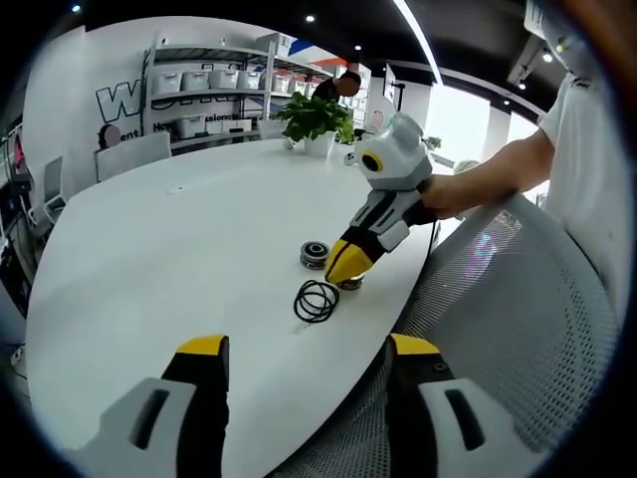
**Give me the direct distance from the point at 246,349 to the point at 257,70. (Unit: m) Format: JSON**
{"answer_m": 3.483}

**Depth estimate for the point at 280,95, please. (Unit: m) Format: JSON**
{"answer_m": 2.269}

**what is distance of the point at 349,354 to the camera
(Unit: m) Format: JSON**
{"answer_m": 0.186}

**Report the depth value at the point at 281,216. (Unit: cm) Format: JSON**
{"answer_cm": 39.9}

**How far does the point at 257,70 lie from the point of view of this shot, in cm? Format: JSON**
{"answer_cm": 226.5}

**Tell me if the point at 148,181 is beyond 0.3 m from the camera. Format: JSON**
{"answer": true}

